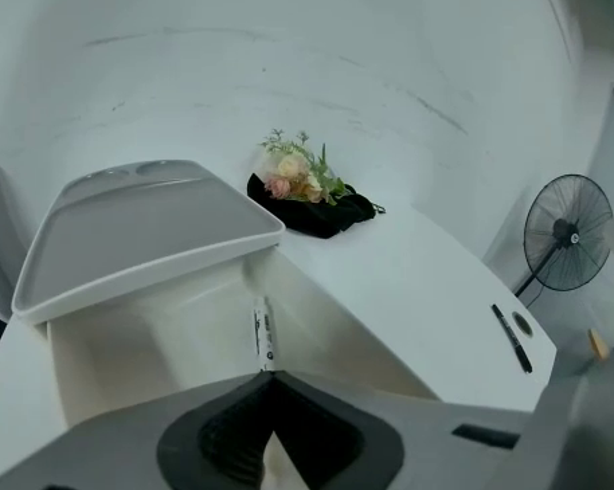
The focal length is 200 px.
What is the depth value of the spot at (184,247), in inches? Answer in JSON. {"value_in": 4.6}
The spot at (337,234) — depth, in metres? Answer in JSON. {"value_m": 0.375}
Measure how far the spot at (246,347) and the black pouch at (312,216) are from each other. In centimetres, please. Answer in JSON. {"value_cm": 24.9}
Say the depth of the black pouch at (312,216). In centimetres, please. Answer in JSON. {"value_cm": 34.8}
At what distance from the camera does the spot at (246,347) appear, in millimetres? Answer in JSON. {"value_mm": 142}
